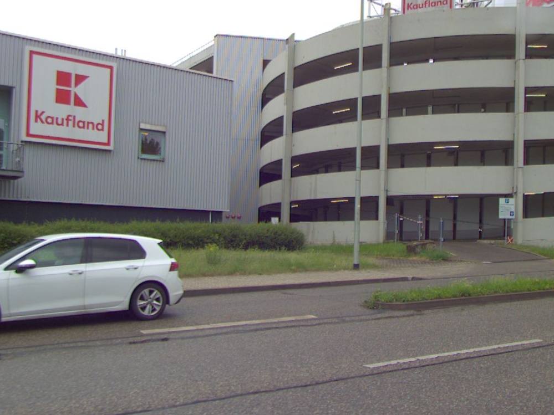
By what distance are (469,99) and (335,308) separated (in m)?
28.4

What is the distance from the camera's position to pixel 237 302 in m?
11.0

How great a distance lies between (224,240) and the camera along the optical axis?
2094 cm

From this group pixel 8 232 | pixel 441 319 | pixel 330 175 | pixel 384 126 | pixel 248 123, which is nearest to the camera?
pixel 441 319

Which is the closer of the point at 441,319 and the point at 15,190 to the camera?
the point at 441,319

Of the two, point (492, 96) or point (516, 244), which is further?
point (492, 96)

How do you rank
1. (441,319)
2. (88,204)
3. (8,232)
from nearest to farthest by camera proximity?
1. (441,319)
2. (8,232)
3. (88,204)

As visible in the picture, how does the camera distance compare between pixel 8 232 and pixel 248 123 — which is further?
pixel 248 123

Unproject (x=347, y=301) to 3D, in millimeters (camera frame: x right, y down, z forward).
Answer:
(1443, 1835, 11045)

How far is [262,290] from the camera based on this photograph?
1333 centimetres

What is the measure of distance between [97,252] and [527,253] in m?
20.8

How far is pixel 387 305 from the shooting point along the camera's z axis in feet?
34.1

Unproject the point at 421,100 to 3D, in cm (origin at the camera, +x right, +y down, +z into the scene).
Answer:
(919, -655, 3482)

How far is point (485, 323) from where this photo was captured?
840 centimetres

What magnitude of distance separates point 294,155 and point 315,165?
4.23 m

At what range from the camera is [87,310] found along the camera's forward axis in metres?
8.63

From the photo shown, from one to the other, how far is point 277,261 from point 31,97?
46.9 feet

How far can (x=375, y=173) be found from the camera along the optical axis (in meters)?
32.0

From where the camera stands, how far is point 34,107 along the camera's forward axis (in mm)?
24131

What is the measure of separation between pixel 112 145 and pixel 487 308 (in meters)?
20.6

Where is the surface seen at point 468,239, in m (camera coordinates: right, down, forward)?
(10.34, 1.66, 29.42)

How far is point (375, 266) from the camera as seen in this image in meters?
18.1

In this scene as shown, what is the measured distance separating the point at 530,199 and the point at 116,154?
2619 centimetres
